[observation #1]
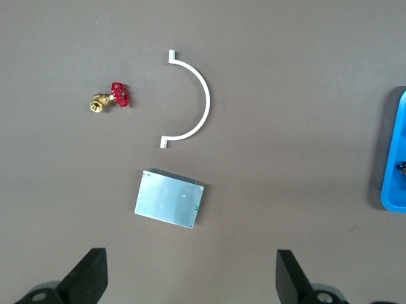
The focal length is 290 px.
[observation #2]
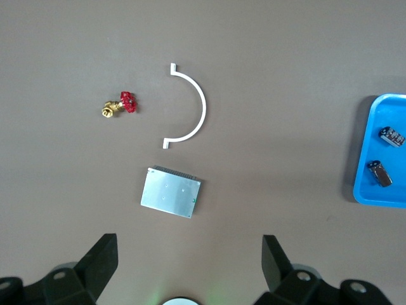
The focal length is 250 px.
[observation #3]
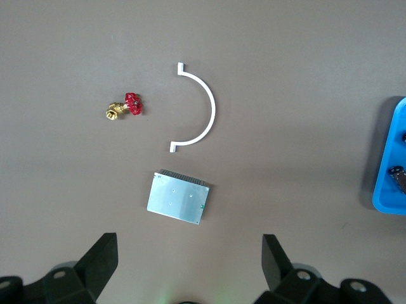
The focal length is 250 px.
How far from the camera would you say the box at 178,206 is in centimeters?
57.5cm
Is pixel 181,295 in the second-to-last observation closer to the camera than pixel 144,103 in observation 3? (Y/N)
N
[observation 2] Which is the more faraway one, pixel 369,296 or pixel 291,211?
pixel 291,211
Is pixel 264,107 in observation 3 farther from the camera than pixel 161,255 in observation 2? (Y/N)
N
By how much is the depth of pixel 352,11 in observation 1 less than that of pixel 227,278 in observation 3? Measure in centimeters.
9.8cm
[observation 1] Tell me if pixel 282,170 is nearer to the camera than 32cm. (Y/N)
N
